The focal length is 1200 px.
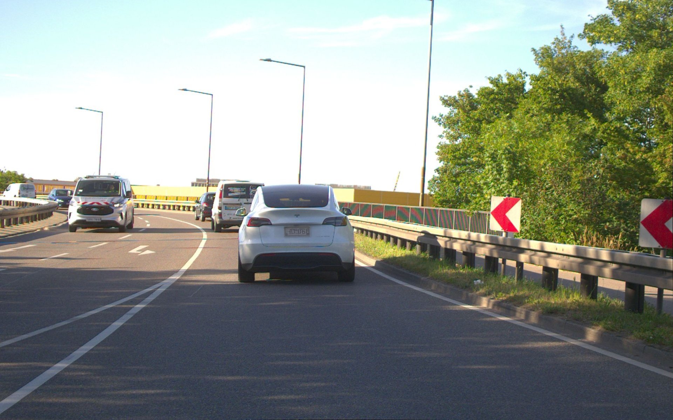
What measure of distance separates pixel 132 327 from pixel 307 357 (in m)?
3.11

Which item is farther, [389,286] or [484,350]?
[389,286]

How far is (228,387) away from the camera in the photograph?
30.8ft

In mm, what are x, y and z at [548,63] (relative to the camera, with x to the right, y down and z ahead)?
(7430, -4896, 41638)

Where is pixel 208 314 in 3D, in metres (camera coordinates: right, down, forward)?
(-1.59, 1.37, 15.11)

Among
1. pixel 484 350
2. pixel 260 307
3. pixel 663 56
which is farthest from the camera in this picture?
pixel 663 56

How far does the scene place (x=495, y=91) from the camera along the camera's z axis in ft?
133

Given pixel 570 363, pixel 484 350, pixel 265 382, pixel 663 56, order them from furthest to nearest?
pixel 663 56 → pixel 484 350 → pixel 570 363 → pixel 265 382

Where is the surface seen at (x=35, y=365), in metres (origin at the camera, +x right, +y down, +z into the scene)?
(-2.63, 1.40, 10.58)

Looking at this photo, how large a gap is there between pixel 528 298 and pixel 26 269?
11.3m

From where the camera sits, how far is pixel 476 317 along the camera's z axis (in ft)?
47.9

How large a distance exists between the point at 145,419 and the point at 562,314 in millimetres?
6596

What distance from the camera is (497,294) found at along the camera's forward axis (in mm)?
15937

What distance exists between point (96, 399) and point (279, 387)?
1.42 metres

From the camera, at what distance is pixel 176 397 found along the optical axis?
900cm

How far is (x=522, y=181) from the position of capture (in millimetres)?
28603

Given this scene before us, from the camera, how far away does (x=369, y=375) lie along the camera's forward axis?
10005 mm

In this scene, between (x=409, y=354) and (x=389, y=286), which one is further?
(x=389, y=286)

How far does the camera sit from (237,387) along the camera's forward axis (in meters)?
9.37

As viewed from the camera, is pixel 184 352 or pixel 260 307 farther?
pixel 260 307

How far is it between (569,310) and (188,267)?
11764 millimetres

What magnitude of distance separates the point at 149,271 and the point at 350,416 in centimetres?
1483

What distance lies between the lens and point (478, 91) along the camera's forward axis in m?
42.6
